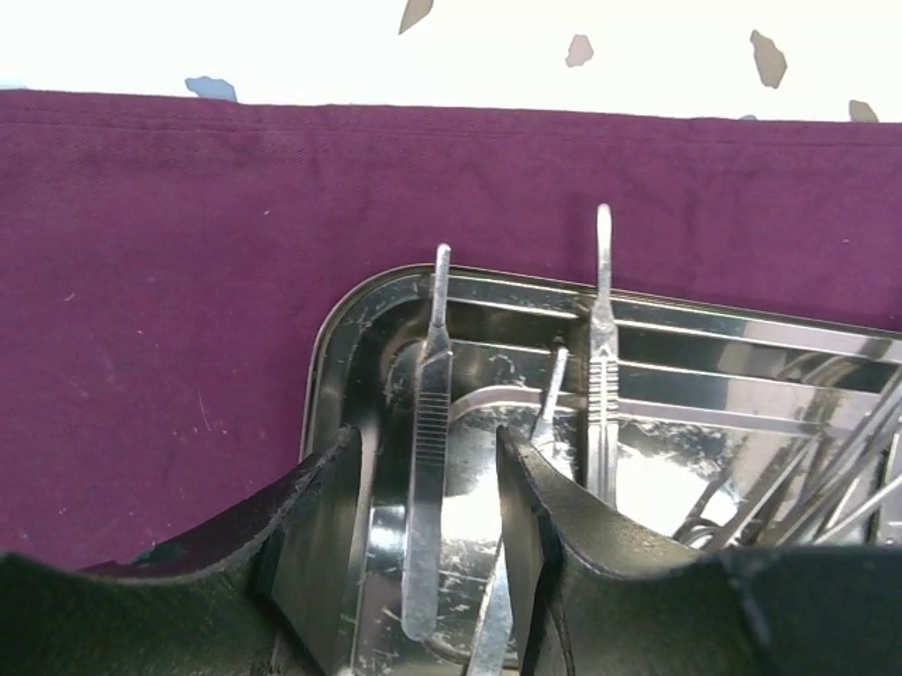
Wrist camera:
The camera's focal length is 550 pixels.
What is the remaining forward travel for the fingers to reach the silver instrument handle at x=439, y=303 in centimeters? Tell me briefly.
3.9 centimeters from the fingertips.
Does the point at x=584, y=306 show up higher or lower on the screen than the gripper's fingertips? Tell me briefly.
The point at x=584, y=306 is higher in the image.
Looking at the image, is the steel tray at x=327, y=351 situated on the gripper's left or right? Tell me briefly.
The answer is left.
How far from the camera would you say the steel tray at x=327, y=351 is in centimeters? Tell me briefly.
I'd estimate 16.2 centimeters.
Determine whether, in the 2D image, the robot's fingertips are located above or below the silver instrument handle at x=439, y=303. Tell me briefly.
The robot's fingertips appear below the silver instrument handle at x=439, y=303 in the 2D image.
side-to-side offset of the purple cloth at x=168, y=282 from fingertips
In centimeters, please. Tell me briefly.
About 7.7 centimeters left, I think.
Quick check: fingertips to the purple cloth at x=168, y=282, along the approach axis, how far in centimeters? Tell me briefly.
3.9 centimeters from the fingertips.
